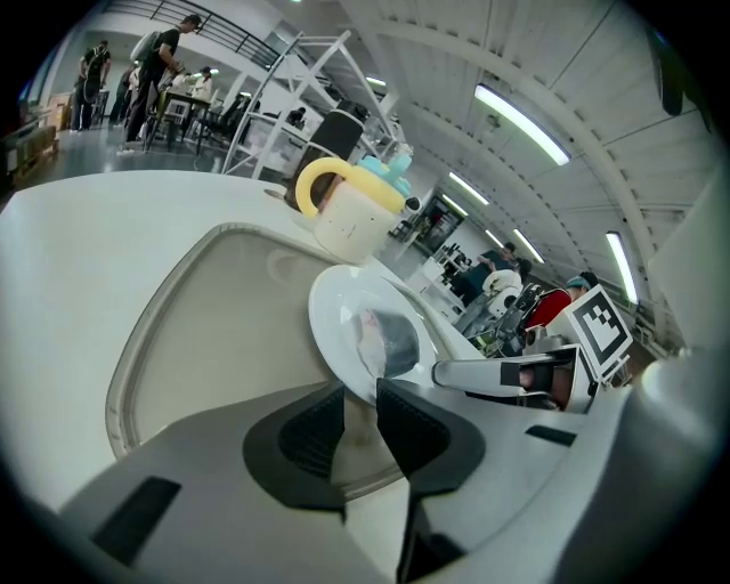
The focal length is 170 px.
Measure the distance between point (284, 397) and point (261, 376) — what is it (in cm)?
3.8

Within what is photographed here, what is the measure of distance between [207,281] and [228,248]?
5.5 centimetres

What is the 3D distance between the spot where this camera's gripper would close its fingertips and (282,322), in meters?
0.092

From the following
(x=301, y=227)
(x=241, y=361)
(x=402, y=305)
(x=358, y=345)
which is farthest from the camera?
(x=301, y=227)

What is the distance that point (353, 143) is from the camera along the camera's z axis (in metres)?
0.296

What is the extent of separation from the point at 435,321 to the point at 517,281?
7.157 ft

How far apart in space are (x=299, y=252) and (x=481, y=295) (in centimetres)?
249.5

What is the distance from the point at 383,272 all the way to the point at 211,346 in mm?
323

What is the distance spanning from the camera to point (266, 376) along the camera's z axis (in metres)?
0.104

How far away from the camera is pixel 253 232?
194 millimetres

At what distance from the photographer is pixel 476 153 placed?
89.82 inches

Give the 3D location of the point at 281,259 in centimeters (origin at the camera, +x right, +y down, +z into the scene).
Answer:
(-10.4, -4.3, 19.9)

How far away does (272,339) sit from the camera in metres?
0.126

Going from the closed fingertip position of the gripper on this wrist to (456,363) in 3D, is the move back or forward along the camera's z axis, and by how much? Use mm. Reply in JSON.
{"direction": "forward", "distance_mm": 32}

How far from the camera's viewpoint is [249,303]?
13.4cm

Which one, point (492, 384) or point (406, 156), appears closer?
point (492, 384)

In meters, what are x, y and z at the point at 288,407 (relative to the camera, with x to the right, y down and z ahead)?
(-0.036, 0.053, 0.069)

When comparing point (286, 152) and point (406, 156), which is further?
point (286, 152)

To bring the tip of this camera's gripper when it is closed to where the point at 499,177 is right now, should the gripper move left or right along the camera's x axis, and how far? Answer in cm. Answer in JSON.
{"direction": "right", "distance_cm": 248.4}

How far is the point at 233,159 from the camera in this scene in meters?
1.328

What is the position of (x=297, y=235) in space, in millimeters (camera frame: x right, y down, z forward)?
(-114, -98, 268)

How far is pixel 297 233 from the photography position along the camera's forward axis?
27.3 cm

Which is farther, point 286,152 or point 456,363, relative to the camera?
point 286,152

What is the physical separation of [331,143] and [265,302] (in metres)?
0.344

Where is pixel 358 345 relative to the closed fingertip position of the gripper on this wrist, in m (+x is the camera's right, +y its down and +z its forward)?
(-0.014, -0.011, 0.030)

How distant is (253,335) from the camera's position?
11.9cm

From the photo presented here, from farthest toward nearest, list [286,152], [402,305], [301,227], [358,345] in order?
1. [286,152]
2. [301,227]
3. [402,305]
4. [358,345]
